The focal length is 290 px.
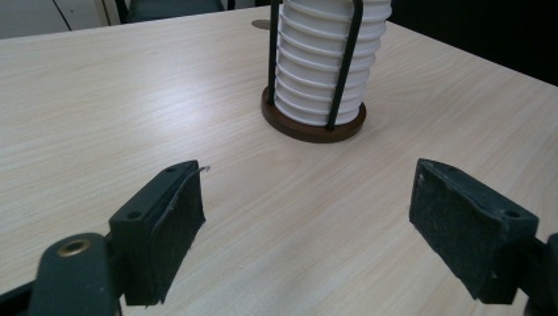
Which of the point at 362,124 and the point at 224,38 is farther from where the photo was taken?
the point at 224,38

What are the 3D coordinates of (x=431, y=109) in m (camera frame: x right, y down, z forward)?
(0.176, -0.054, 0.325)

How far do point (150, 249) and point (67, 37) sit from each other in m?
0.426

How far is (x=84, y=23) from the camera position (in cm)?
126.8

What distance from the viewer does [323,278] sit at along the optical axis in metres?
0.170

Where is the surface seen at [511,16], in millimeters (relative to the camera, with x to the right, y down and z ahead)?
(417, -251, 505)

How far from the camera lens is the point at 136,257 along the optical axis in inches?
2.55

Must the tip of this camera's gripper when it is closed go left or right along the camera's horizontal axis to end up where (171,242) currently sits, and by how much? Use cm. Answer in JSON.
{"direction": "left", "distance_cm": 3.9}

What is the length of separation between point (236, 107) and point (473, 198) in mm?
245

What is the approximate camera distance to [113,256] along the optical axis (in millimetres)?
64

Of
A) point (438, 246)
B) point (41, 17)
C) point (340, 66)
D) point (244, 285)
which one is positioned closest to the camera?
point (438, 246)

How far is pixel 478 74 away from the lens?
409 millimetres

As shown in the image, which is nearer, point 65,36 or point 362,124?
point 362,124

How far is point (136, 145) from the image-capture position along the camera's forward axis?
0.234m

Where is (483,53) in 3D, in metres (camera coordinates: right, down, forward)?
(0.403, -0.204, 0.552)

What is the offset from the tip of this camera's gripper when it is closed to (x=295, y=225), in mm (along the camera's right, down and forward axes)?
(1, 40, 82)

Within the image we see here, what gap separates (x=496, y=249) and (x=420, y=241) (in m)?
0.146

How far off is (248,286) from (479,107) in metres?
0.343

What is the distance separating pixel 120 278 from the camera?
2.57 inches

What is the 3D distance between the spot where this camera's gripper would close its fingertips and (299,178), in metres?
0.115

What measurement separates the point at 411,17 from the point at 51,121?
673 millimetres

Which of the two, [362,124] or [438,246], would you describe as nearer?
[438,246]

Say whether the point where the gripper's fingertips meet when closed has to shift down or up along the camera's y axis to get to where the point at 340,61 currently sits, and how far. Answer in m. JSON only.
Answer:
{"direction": "up", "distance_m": 0.079}

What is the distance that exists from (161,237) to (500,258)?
7.9 cm

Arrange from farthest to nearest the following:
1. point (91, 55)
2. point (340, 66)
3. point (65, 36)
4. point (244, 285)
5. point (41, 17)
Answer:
point (41, 17), point (65, 36), point (91, 55), point (340, 66), point (244, 285)

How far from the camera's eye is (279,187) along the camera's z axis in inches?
8.55

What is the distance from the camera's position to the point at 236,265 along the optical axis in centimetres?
17.0
